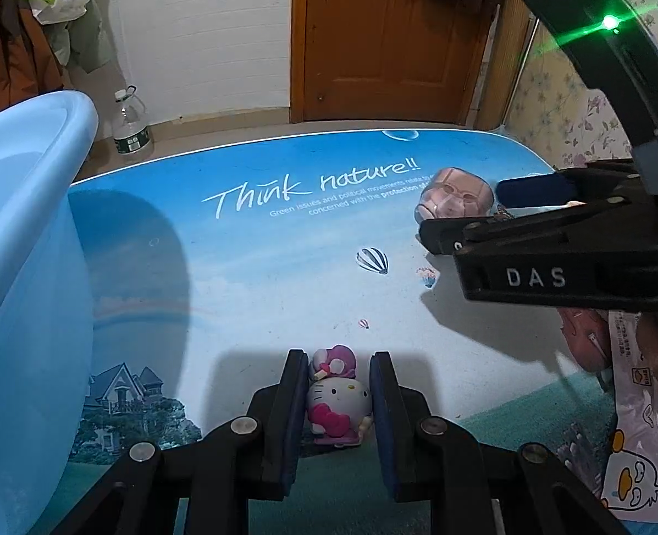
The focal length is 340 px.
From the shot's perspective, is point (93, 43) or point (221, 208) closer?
point (221, 208)

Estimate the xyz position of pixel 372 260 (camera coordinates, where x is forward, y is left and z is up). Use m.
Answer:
(0.174, -0.023, 0.003)

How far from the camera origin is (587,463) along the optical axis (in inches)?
3.85

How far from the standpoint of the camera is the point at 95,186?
0.221 m

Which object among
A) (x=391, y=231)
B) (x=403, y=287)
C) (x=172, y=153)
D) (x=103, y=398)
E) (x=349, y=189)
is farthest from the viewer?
(x=172, y=153)

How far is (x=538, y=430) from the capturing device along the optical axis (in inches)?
4.42

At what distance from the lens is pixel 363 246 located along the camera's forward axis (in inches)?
7.13

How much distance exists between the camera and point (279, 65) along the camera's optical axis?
124.0 cm

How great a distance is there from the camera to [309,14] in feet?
3.514

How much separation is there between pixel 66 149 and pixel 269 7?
4.559 ft

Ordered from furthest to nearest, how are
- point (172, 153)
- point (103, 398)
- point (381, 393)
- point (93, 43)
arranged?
point (172, 153) → point (93, 43) → point (103, 398) → point (381, 393)

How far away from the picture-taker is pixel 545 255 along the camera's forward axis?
8.5cm

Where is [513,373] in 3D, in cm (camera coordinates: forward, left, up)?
(13.2, -8.3, -4.8)

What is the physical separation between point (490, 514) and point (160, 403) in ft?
0.402

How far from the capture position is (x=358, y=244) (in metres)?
0.182

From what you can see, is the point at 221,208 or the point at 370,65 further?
the point at 370,65

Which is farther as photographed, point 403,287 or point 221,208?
point 221,208

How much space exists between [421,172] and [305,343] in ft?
0.533

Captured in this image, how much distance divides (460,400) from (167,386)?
0.397ft

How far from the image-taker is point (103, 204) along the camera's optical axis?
0.670 feet

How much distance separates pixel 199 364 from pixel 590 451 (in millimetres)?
179

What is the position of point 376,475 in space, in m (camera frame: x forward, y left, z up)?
(0.104, -0.017, -0.074)

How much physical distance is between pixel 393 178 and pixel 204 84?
4.444 ft
